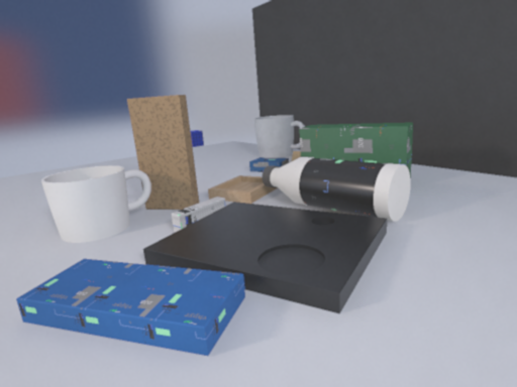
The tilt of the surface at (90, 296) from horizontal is 0 degrees.
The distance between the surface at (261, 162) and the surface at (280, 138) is 0.138 m.
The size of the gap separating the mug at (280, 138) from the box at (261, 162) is 0.085 m.
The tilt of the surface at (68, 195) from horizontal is 87 degrees.
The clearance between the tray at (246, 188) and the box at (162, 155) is 0.028 m.
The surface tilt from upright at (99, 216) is 5 degrees.
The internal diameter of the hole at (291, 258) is 0.053 m.
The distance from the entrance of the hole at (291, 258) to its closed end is 0.003 m.
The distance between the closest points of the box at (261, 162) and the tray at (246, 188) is 0.088 m.
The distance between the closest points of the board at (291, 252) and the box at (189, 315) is 0.009 m.
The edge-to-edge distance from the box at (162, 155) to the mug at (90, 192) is 0.009 m.
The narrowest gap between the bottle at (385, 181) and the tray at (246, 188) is 0.009 m.
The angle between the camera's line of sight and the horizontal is 16 degrees.
